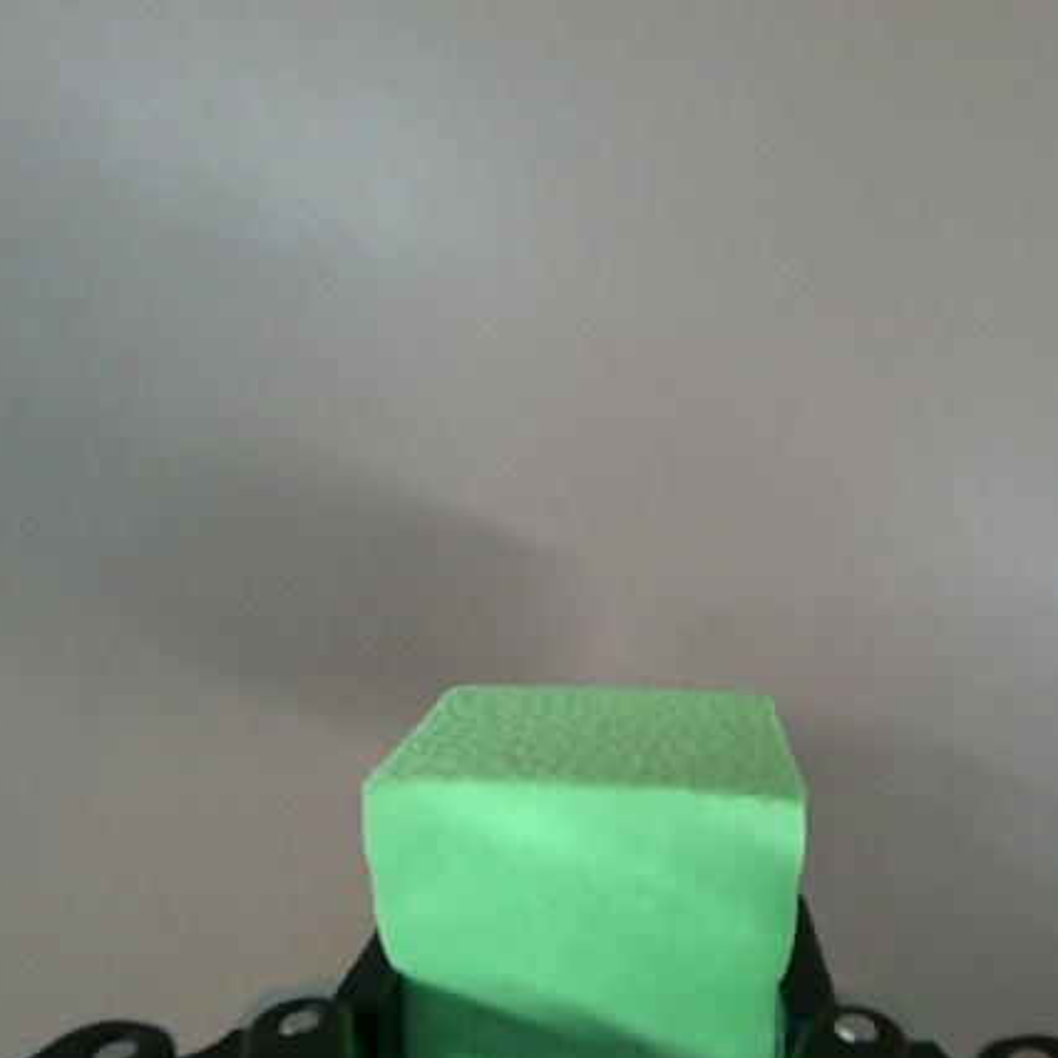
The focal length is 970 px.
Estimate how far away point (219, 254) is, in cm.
28.3
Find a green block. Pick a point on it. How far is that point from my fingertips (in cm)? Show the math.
Where the fingertips would meet: pixel (603, 970), depth ≈ 16.4 cm
Green block: pixel (587, 850), depth ≈ 12.5 cm
Ahead = object depth − fingertip depth = 12.5 − 16.4 = -3.9 cm
Right of the fingertips ≈ 0.0 cm
Down from the fingertips ≈ -3.0 cm
Distance = √(ahead² + right² + down²) = √((-3.9)² + 0.0² + (-3.0)²) = 4.9 cm
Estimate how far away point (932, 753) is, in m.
0.30
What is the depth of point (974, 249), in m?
0.28
